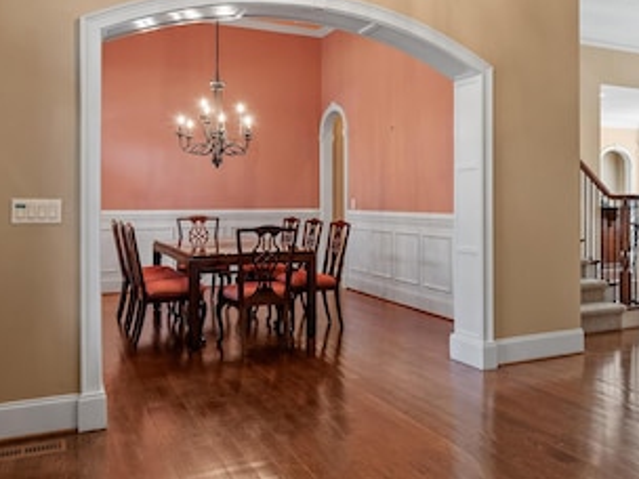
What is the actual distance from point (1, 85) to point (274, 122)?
6.27 metres

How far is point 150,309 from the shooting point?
810cm

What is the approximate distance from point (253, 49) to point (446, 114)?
12.5ft

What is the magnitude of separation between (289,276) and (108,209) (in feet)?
14.0

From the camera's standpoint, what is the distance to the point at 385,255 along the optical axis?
27.6ft

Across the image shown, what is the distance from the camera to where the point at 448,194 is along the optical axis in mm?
6982

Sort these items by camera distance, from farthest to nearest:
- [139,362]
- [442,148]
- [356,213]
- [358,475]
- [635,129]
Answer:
[635,129], [356,213], [442,148], [139,362], [358,475]

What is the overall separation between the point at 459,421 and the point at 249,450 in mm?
1144

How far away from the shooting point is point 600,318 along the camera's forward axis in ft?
19.4

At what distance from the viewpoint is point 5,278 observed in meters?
3.83

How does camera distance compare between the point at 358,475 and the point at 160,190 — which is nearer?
the point at 358,475

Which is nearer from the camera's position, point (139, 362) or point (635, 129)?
point (139, 362)

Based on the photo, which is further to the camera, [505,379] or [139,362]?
[139,362]

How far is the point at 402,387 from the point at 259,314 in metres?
3.39

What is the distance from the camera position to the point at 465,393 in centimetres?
426

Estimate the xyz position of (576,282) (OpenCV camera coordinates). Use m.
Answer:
(2.05, 0.35, 5.15)

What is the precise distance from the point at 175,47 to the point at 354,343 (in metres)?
5.33

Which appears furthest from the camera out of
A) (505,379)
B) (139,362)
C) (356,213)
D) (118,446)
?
(356,213)

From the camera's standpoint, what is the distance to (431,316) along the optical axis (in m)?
7.15

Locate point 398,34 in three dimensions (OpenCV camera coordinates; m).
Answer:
(0.55, -1.42, 4.59)

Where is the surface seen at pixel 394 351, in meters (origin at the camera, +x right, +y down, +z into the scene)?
(0.63, 0.91, 5.50)

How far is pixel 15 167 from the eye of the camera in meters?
3.81

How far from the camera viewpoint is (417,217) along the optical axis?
760cm
